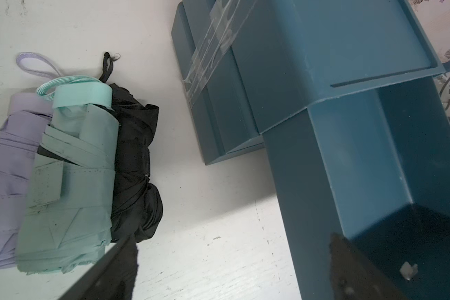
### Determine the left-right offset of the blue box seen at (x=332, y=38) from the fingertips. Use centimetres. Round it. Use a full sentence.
The arm's lateral step to align the jaws with the blue box seen at (x=332, y=38) is 7 cm to the right.

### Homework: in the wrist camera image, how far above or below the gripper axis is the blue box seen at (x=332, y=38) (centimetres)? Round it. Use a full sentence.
To line the gripper up with the blue box seen at (x=332, y=38) in its own frame, it must move 6 cm up.

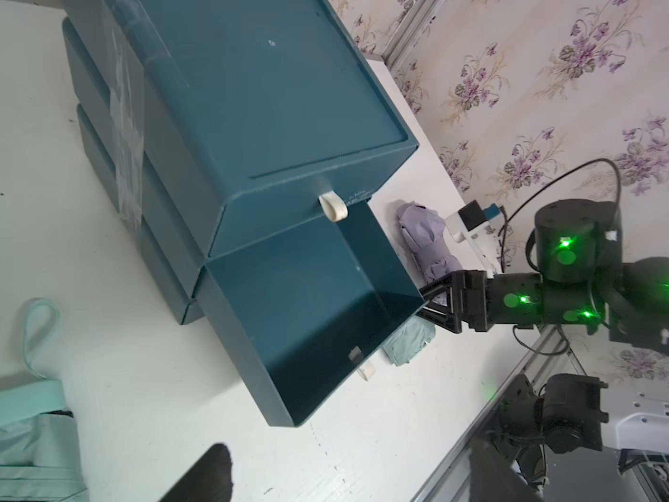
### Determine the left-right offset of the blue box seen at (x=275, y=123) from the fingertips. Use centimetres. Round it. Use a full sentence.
The arm's lateral step to align the jaws with the blue box seen at (x=275, y=123) is 5 cm to the left.

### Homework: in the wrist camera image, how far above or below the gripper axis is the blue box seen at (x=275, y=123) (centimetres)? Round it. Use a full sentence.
To line the gripper up with the blue box seen at (x=275, y=123) in its own frame, it must move 8 cm up.

